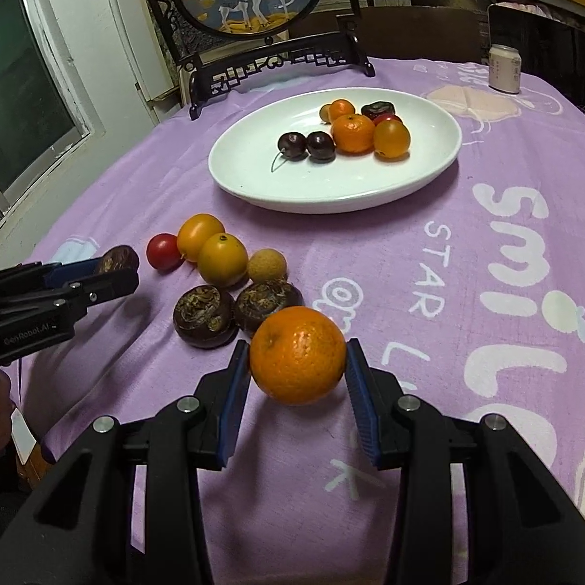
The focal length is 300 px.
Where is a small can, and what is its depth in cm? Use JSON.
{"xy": [504, 69], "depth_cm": 33.6}
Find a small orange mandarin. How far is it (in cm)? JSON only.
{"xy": [297, 354], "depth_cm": 10.2}
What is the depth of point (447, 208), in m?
0.214
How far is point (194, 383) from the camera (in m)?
0.164
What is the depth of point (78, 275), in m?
0.176
